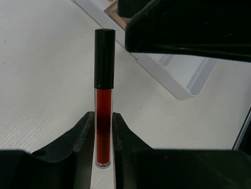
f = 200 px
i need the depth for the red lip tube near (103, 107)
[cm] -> 13.1 cm
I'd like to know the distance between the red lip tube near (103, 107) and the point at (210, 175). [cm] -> 10.3 cm
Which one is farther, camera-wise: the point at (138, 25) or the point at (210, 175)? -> The point at (138, 25)
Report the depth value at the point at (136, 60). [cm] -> 40.1 cm
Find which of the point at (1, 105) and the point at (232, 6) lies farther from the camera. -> The point at (1, 105)
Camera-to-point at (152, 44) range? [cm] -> 8.1 cm
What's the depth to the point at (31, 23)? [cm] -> 33.6 cm
